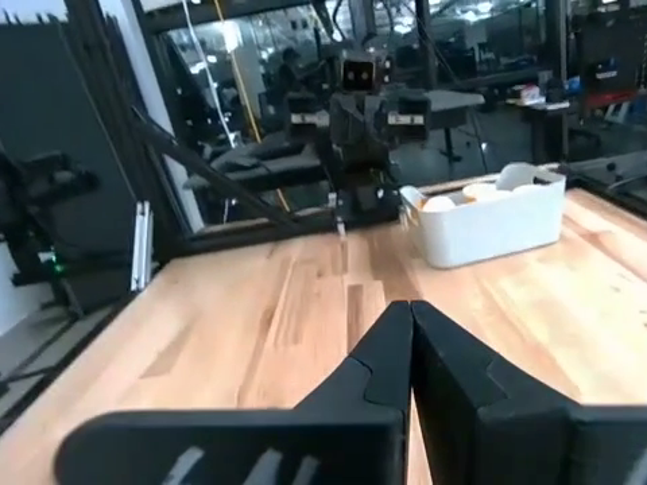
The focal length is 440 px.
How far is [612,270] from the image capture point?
0.439 metres

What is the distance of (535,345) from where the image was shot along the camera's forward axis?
1.180 ft

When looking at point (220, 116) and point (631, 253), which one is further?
point (220, 116)

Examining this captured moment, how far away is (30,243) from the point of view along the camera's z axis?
0.803 m

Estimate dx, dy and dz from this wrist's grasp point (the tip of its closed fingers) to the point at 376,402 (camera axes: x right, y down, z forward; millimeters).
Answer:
(-16, 3, -49)

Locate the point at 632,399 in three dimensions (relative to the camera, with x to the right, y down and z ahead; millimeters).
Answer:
(217, 110, 281)

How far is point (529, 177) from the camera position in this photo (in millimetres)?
590

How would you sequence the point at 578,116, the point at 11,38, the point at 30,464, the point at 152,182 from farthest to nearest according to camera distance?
1. the point at 11,38
2. the point at 578,116
3. the point at 152,182
4. the point at 30,464

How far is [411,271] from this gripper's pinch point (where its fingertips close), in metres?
0.450

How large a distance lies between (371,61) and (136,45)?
308.8 cm

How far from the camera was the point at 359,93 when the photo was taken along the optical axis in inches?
22.18

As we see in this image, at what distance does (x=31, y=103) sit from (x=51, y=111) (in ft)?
0.335

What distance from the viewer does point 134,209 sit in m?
0.813

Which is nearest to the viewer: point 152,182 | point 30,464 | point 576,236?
point 30,464

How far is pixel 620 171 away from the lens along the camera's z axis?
3.133 meters

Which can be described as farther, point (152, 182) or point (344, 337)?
point (152, 182)

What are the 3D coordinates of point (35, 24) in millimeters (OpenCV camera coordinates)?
(-1541, -1176, 2536)

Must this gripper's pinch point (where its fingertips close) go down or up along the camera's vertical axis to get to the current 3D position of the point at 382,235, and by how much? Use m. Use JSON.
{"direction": "up", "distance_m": 0.031}

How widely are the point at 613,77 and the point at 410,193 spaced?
2.024 meters

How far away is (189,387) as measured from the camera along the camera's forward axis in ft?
1.383

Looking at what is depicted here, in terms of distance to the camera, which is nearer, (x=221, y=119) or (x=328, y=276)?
(x=328, y=276)

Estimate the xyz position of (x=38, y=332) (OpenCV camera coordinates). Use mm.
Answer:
(-1615, 513, 2676)

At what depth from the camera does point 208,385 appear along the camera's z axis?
416 millimetres

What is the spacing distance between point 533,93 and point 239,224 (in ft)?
7.538

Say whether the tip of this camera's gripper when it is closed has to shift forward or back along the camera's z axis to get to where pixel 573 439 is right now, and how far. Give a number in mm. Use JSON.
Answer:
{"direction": "back", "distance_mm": 74}

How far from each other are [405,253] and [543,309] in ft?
0.744

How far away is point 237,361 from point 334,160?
0.397 m
